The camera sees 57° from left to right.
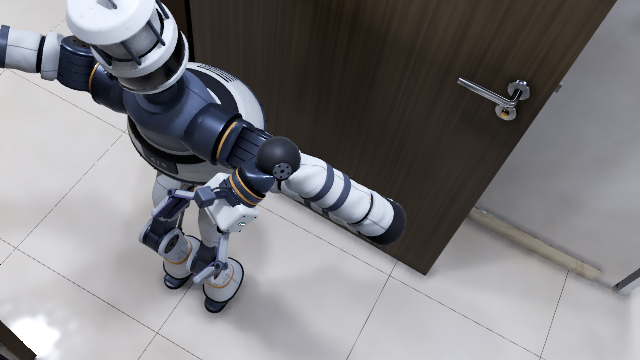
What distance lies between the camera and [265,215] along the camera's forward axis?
7.543 ft

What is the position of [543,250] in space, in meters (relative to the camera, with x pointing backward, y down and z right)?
(-2.309, 0.274, 0.868)

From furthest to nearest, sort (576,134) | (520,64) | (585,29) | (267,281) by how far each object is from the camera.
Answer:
1. (267,281)
2. (576,134)
3. (520,64)
4. (585,29)

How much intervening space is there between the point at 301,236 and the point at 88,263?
774mm

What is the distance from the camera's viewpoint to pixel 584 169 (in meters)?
1.906

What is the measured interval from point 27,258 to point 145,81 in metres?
1.380

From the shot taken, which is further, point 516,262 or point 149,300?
point 516,262

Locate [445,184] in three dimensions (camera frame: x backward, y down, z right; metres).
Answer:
(-1.764, 0.013, 0.372)

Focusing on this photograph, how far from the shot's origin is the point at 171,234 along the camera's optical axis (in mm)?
1741

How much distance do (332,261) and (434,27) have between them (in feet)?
3.641

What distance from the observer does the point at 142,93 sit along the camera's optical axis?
1061mm

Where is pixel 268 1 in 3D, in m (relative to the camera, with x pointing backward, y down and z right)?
(-1.585, -0.476, -0.137)

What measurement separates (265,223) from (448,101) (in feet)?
3.307

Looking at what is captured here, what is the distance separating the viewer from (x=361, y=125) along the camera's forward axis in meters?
1.767

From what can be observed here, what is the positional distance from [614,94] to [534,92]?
1.458ft

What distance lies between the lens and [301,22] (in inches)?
62.14

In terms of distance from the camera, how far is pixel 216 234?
163.0cm

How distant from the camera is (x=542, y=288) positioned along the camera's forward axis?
2.273 metres

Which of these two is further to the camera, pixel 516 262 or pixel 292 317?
pixel 516 262

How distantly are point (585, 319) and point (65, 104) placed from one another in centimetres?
222.3

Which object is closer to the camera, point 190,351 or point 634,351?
point 190,351

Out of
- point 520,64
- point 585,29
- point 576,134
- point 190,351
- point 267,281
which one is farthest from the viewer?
point 267,281

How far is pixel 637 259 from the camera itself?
2.101m
